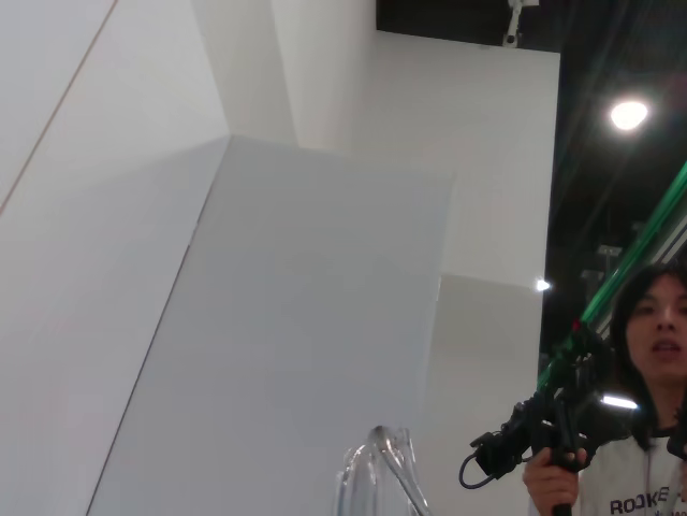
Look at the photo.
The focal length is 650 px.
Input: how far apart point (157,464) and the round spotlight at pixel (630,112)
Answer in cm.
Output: approx. 337.9 cm
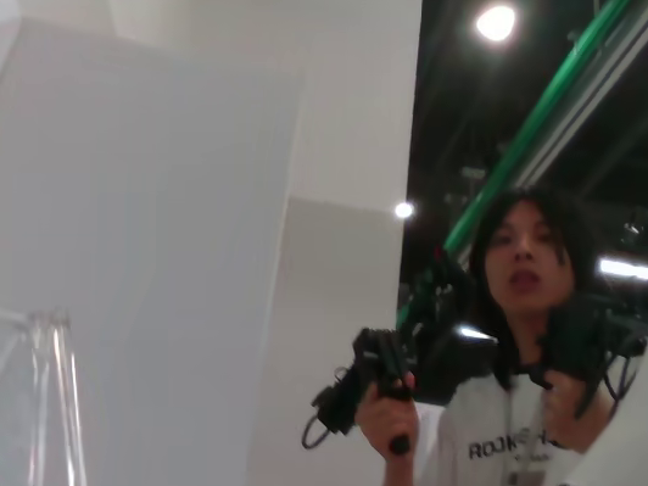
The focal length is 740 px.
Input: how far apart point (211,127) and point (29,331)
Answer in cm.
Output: approx. 35.0 cm
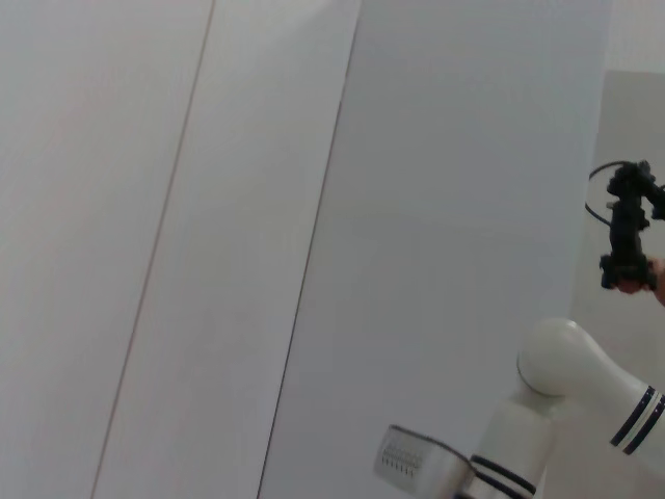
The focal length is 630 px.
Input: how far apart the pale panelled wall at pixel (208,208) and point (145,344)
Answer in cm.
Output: approx. 16.9 cm
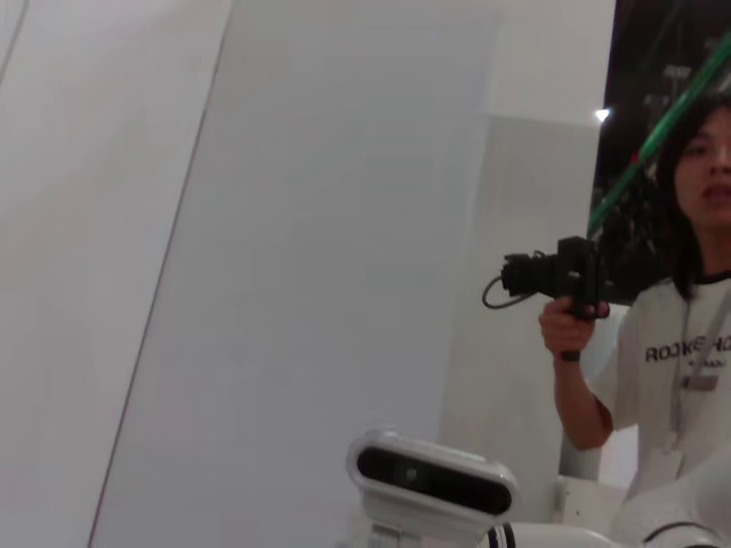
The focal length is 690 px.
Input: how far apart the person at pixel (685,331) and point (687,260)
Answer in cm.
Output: approx. 12.2 cm
